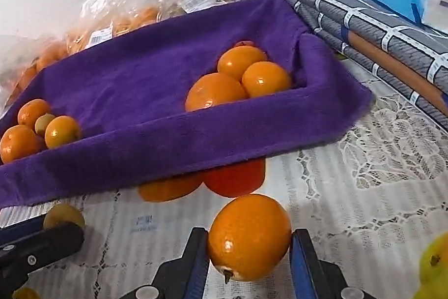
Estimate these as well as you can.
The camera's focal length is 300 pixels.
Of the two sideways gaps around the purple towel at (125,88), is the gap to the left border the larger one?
No.
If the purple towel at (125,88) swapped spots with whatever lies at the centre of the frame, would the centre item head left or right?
Left.
